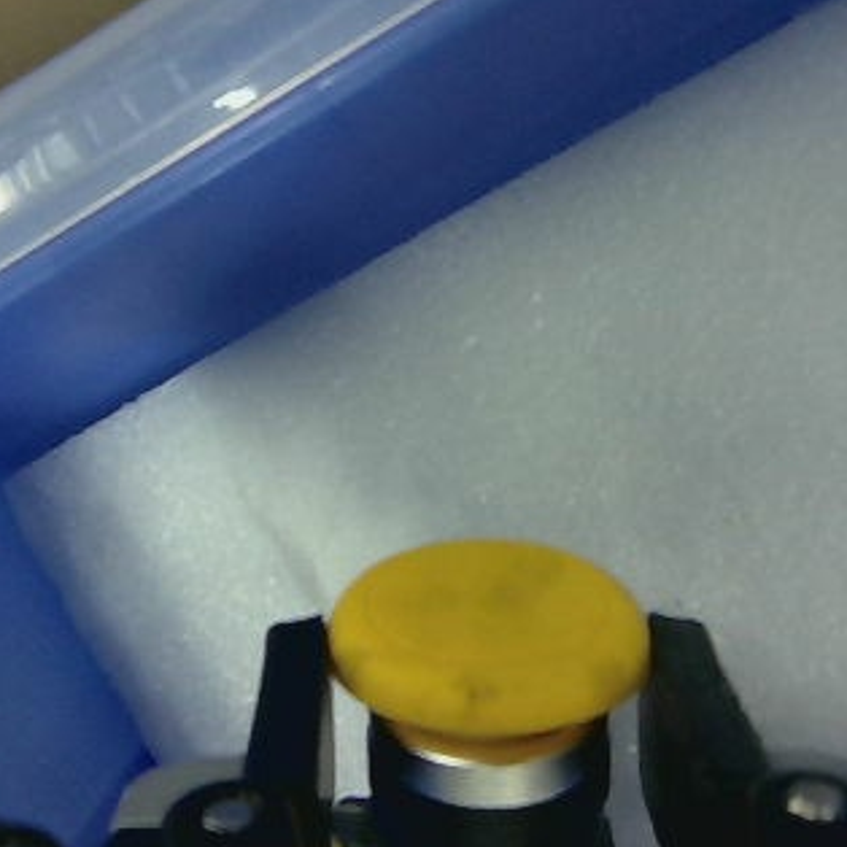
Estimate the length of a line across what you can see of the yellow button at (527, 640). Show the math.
Physical size ≈ 3.6 cm
Opposite edges: (330, 640), (646, 640)
Size in pixels = 646 − 330 = 316 px
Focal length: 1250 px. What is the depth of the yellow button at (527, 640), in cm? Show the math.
Depth = focal length × physical size ÷ size in pixels = 1250 × 3.6 ÷ 316 = 14.2 cm
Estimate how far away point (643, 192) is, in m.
0.209
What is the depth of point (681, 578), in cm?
20.7
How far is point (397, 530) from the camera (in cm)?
21.3
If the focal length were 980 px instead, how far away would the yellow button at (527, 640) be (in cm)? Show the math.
Depth = focal length × physical size ÷ size in pixels = 980 × 3.6 ÷ 316 = 11.2 cm
